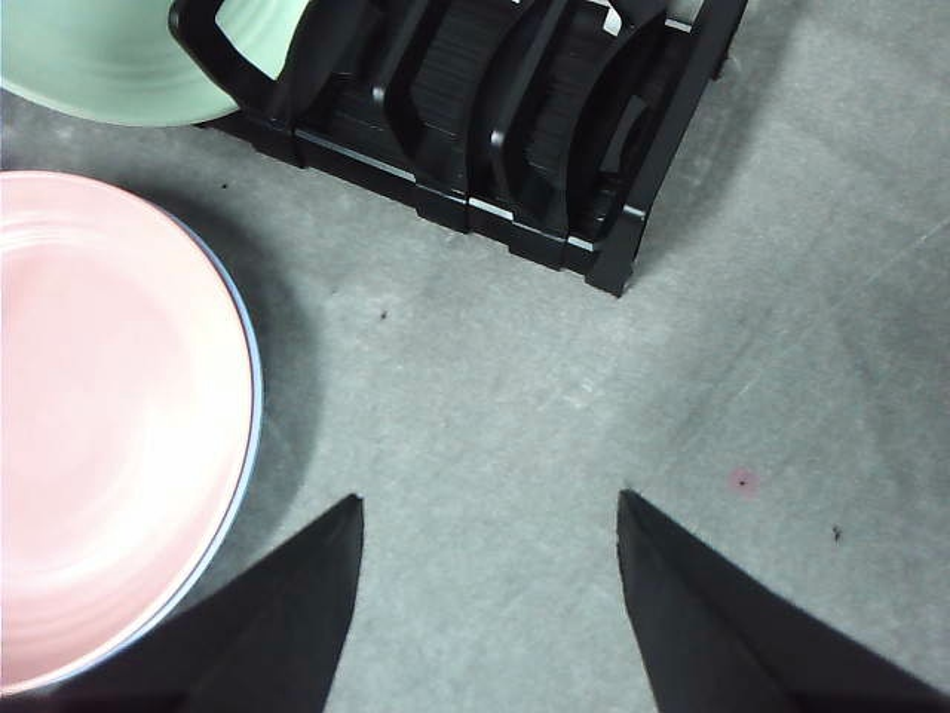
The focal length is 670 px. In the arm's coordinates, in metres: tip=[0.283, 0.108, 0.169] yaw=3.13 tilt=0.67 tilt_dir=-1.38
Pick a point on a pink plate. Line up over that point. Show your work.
Pink plate: at (129, 364)
Going straight down, the gripper lands at: (542, 533)
Gap right in the image ≈ -0.174 m
Gap up in the image ≈ 0.068 m
Image right, in the arm's axes = (cos(yaw), sin(yaw)) = (cos(3.13), sin(3.13)) = (-1.000, 0.012)
Image up, in the arm's axes = (-sin(yaw), cos(yaw)) = (-0.012, -1.000)
Move = gap right * image right + gap up * image up = -0.174 * (-1.000, 0.012) + 0.068 * (-0.012, -1.000) = (0.173, -0.070) m
Target = tip + move = (0.283, 0.108) + (0.173, -0.070) = (0.456, 0.038) m
Length of the move = sqrt(0.173^2 + (-0.070)^2) = 0.187 m
Lined up already (within 0.02 m)? 0.187 >= 0.02, so no
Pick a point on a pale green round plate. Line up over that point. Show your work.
Pale green round plate: at (100, 60)
Going straight down, the gripper lands at: (542, 533)
Gap right in the image ≈ -0.160 m
Gap up in the image ≈ 0.170 m
Image right, in the arm's axes = (cos(yaw), sin(yaw)) = (cos(3.13), sin(3.13)) = (-1.000, 0.012)
Image up, in the arm's axes = (-sin(yaw), cos(yaw)) = (-0.012, -1.000)
Move = gap right * image right + gap up * image up = -0.160 * (-1.000, 0.012) + 0.170 * (-0.012, -1.000) = (0.158, -0.172) m
Target = tip + move = (0.283, 0.108) + (0.158, -0.172) = (0.441, -0.064) m
Length of the move = sqrt(0.158^2 + (-0.172)^2) = 0.234 m
Lined up already (within 0.02 m)? 0.234 >= 0.02, so no
